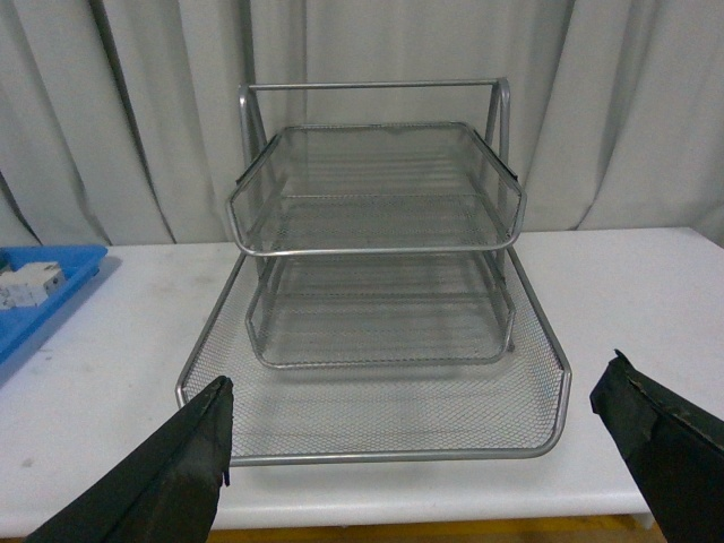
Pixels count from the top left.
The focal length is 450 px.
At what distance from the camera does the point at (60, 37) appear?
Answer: 55.2 centimetres.
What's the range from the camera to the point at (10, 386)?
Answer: 47.3 centimetres.
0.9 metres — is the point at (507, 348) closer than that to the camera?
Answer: Yep.
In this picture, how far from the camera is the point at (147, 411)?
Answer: 44.1 centimetres.
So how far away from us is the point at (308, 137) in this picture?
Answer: 65.8 centimetres.
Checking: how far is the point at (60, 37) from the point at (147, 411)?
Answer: 47.1 centimetres.
